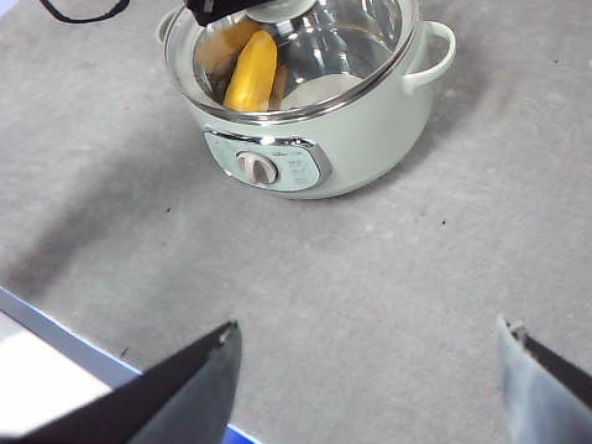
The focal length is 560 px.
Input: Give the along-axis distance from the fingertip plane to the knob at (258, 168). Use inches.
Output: The fingertips would come level with the knob at (258, 168) after a forward move of 14.5 inches.
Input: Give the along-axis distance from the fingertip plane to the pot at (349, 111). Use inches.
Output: The fingertips would come level with the pot at (349, 111) after a forward move of 14.0 inches.
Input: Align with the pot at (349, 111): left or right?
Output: Relative to the gripper, the pot at (349, 111) is on the left.
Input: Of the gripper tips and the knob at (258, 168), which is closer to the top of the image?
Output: The knob at (258, 168) is closer to the top edge than the gripper tips.
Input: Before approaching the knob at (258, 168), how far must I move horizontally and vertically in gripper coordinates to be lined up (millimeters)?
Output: Aligning the claw with the knob at (258, 168) in the tool frame takes 105 millimeters to the left and 59 millimeters down.
